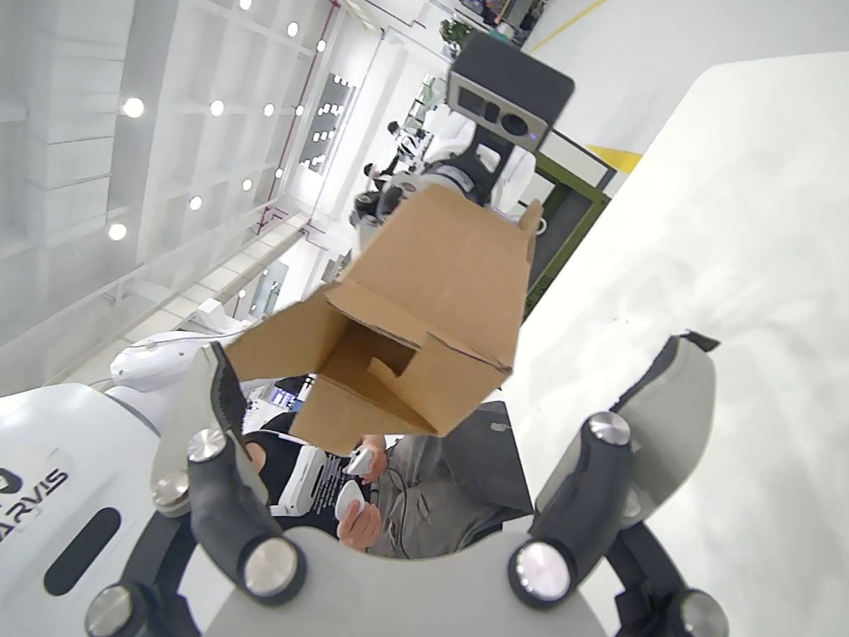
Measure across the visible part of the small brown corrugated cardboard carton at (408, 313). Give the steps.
True size ≈ 8.7 cm
Edges: (361, 256), (480, 401)
Apparent size = √((480 - 361)² + (401 - 256)²) = 188 px
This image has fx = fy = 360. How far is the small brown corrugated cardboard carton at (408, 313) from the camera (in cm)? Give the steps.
Depth = focal length · true size / apparent size = 360 · 8.7 / 188 = 16.7 cm
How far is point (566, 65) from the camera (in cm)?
282.4
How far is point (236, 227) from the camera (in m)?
6.14
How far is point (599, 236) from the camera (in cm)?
57.2
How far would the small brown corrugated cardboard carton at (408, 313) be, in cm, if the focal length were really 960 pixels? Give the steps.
Depth = focal length · true size / apparent size = 960 · 8.7 / 188 = 44.4 cm
